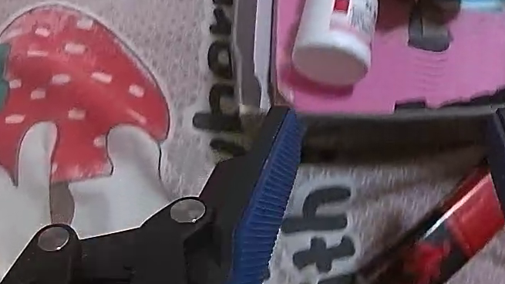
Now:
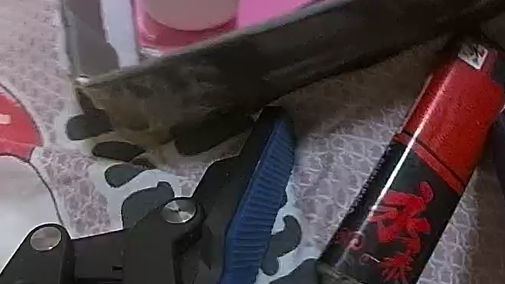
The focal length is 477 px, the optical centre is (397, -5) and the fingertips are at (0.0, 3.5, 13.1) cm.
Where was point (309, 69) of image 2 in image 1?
[398, 143]
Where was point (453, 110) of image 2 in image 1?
[483, 200]
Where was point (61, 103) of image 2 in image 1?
[193, 98]
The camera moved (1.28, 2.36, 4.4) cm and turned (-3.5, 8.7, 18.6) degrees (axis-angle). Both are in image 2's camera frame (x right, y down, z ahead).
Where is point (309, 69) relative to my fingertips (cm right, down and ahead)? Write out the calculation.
In image 1: (398, 143)
Lens distortion: small
Corrected for the turn = (398, 143) rotated by (3.5, -8.7, -18.6) degrees = (369, 116)
Parallax in x = 369 - 309 = 60 px
Pixels from centre = 369 - 397 = -28 px
Depth = (focal length * move right - pixels from centre * move ahead) / parallax = (477 * 1.28 - (-28) * 4.4) / 60 = (610.56 - (-123.2)) / 60 = 733.76 / 60 = 12.2 cm
Right of the camera = (x - centre x) * depth / focal length = (309 - 397) * 12.2 / 477 = -2.3 cm
Down from the camera = (y - centre y) * depth / focal length = (69 - (-5)) * 12.2 / 477 = 1.9 cm
Offset = (right, down, depth) - fingertips = (-2.3, 1.9, 12.2) - (0.0, 3.5, 13.1) = (-2.3, -1.6, -0.9) cm
Between the fingers? maybe
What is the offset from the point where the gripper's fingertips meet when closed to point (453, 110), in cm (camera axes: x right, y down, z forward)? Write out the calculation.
In image 1: (483, 200)
Lens distortion: too large to triangulate
Depth by eye ≈ 12.1 cm
Right of the camera = (x - centre x) * depth / focal length = (453 - 397) * 12.1 / 477 = 1.4 cm
Down from the camera = (y - centre y) * depth / focal length = (110 - (-5)) * 12.1 / 477 = 2.9 cm
Offset = (right, down, depth) - fingertips = (1.4, 2.9, 12.1) - (0.0, 3.5, 13.1) = (1.4, -0.6, -1.0) cm
Between the fingers? yes
